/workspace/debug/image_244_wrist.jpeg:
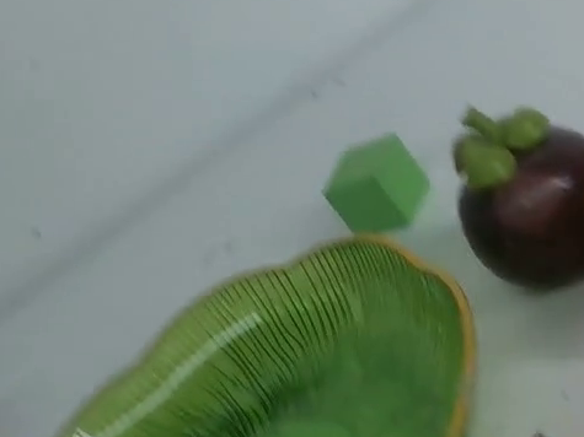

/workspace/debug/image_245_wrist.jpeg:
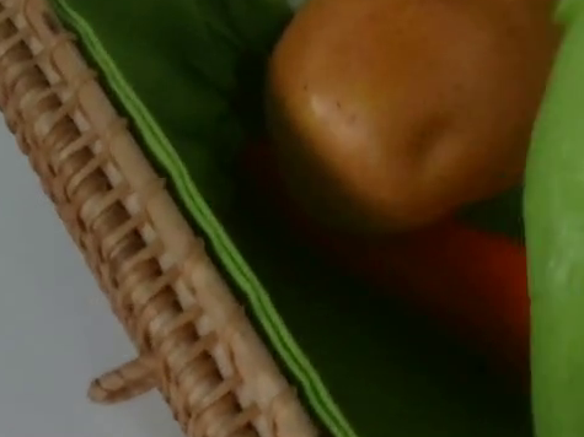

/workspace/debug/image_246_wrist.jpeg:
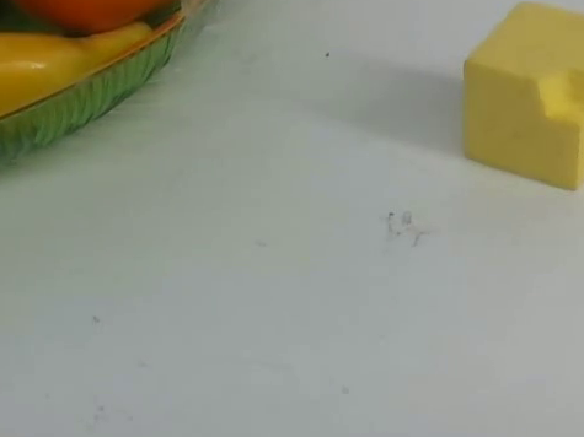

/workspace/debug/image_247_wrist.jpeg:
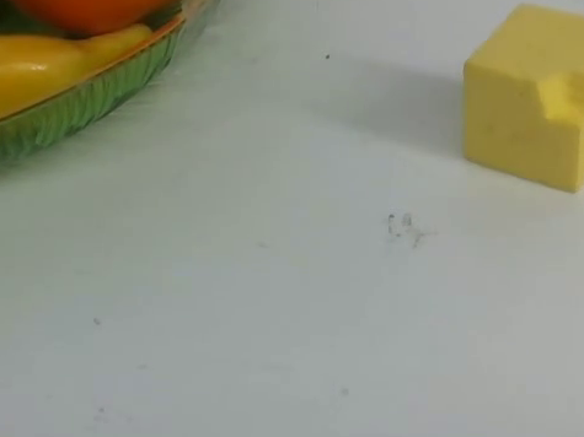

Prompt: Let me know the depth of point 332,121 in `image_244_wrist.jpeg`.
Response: Depth: 72.5 centimeters.

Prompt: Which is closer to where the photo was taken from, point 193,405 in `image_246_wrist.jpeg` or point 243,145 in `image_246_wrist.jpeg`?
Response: Point 193,405 in `image_246_wrist.jpeg`, it seems.

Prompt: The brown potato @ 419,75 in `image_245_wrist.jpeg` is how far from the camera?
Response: Approximately 25.2 centimeters.

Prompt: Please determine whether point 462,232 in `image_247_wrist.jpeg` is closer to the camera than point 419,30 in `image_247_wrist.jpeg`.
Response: Yep.

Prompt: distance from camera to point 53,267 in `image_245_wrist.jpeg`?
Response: I'd estimate 33.8 centimeters.

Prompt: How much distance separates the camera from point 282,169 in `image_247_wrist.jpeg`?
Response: Depth: 34.2 centimeters.

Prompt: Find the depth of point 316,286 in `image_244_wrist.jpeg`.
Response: Roughly 51.3 centimeters.

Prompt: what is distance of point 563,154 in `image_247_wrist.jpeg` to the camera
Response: Maybe 31.2 centimeters.

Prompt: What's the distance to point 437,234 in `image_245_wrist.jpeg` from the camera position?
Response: Approximately 27.0 centimeters.

